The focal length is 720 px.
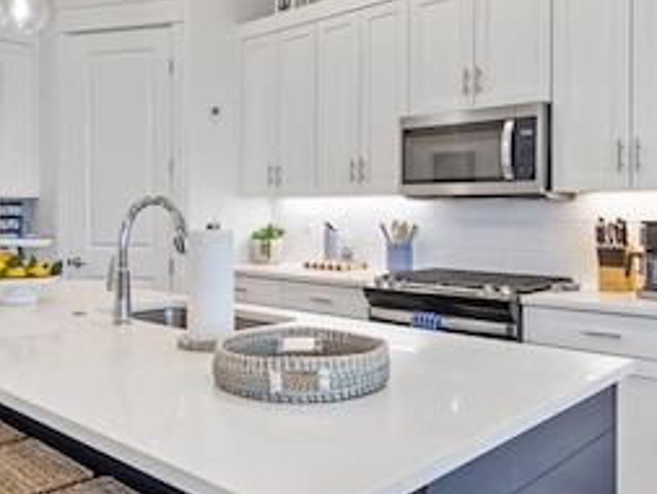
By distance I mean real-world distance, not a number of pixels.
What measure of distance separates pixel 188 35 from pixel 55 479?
3.21 meters

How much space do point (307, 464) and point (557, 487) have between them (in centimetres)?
70

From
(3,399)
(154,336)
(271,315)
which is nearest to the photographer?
(3,399)

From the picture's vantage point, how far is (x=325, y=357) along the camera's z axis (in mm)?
1409

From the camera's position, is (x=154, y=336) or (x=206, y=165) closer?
(x=154, y=336)

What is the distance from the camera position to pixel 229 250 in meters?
1.88

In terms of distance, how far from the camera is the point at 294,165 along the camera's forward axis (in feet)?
14.0

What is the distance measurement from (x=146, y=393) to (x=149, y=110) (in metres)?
3.22

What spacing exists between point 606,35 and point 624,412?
1506 mm

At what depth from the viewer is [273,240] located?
452cm

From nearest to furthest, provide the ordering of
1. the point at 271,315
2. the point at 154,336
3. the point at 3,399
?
the point at 3,399, the point at 154,336, the point at 271,315

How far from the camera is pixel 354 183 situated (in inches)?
156

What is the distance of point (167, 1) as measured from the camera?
425 cm

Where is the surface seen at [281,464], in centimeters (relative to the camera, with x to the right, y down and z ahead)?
(-7, 31, 106)

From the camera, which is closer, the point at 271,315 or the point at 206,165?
the point at 271,315

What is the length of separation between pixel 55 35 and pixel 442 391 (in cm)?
404

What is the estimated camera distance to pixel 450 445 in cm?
112

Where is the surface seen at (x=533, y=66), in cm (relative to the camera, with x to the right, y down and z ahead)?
(91, -82, 322)

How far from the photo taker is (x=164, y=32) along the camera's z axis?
4305 millimetres

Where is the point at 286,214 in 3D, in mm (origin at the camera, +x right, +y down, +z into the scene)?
(-287, -226, 4690)

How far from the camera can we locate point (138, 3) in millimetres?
4311

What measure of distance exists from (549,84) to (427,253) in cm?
117
